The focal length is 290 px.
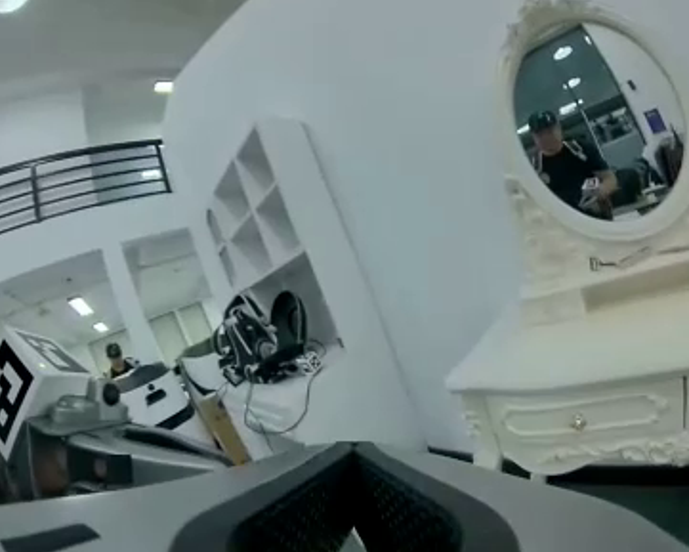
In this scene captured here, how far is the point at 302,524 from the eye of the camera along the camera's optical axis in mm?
65

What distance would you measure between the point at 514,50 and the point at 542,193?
1.368ft

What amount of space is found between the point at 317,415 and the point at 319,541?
1.167 m

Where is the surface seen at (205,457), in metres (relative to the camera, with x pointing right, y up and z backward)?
(-0.090, -0.112, -0.154)

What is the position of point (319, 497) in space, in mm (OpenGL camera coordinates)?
(-9, -69, -76)

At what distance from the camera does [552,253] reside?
2.222 feet

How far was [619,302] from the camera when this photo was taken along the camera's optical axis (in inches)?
21.18

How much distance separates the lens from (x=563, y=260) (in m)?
0.655

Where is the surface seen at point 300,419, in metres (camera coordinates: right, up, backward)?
(-0.186, -0.582, -1.095)

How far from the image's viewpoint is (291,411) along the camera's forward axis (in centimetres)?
109.1

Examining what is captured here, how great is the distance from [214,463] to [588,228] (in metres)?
0.866

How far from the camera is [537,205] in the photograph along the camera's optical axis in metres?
0.687

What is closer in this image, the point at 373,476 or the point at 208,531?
the point at 208,531

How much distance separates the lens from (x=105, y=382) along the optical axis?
0.181 metres

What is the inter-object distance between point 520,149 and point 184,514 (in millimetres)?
920

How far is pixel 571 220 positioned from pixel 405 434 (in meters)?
1.166

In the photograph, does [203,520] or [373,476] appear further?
[373,476]

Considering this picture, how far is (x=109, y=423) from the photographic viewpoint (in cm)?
16.7

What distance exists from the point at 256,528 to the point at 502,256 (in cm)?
92.5

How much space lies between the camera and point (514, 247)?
30.95 inches
